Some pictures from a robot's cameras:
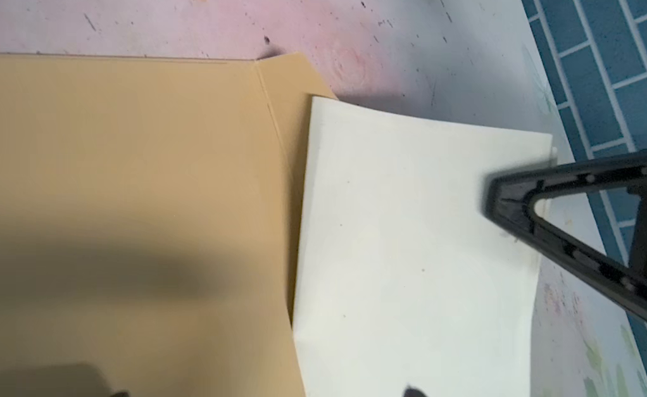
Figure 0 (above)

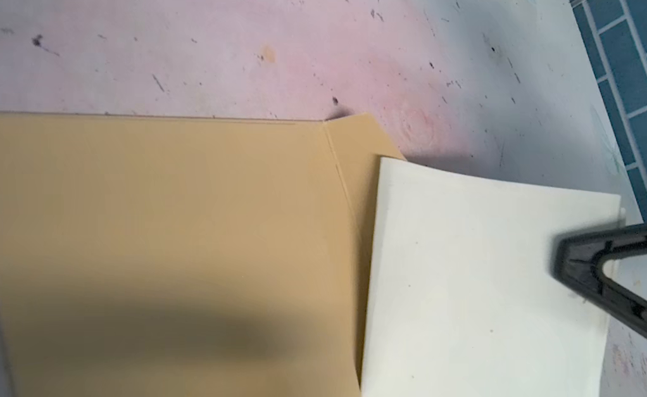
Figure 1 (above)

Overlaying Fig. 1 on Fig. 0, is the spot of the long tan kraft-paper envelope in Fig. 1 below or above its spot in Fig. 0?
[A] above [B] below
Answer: [B] below
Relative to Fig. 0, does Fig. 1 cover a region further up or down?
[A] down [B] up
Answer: [B] up
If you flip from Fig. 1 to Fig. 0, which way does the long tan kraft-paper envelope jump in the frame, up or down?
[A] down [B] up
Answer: [B] up
